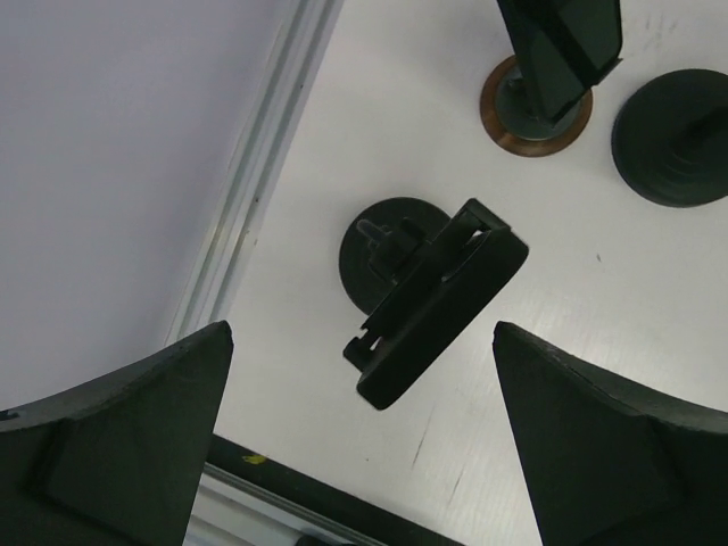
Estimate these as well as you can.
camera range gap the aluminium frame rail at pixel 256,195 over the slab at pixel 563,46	0.151 metres.
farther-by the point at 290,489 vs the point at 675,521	0.346 metres.
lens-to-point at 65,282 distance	0.372 metres.
